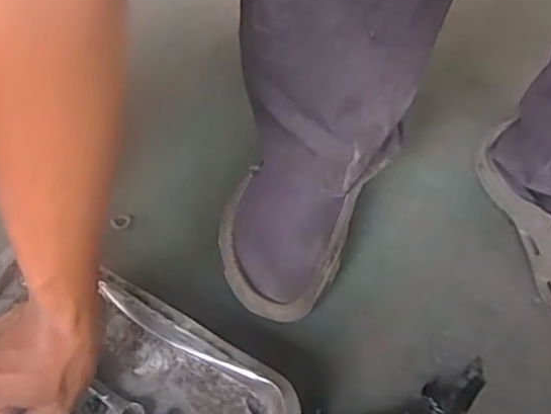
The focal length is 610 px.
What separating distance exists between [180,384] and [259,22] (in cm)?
27.2

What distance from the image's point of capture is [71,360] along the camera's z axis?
380 millimetres

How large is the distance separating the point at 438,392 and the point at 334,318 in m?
0.105

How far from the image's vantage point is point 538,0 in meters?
1.238

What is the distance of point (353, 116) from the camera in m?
0.478

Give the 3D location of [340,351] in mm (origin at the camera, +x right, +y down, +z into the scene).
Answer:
(52, 124, 513)

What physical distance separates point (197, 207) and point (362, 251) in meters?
0.172

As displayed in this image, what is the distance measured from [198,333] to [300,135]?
0.178 m

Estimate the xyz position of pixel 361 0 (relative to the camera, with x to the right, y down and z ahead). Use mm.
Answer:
(45, -113, 370)

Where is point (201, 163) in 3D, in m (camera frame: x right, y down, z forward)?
(-0.082, -0.044, 0.659)

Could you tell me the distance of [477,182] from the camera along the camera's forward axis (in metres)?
0.651

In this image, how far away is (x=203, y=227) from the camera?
0.614 meters

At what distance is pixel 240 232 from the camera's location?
55.0cm

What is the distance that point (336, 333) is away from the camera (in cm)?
52.7

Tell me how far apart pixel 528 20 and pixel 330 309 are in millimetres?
902

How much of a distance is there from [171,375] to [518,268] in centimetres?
32.1

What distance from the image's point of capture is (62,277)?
13.72 inches

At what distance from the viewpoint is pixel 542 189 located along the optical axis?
53.4 centimetres
